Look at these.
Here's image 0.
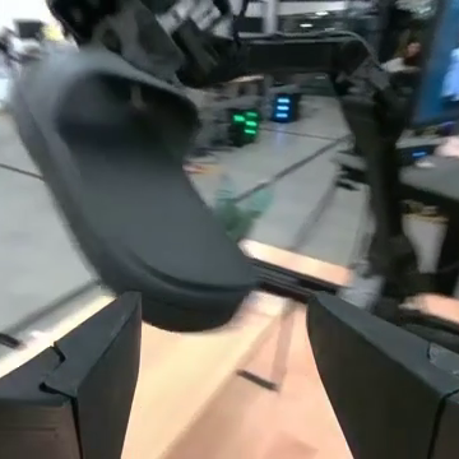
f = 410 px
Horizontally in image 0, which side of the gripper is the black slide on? left
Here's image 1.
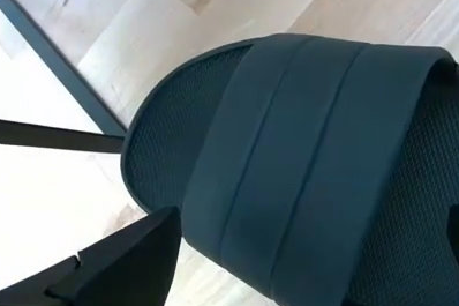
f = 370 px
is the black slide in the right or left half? right
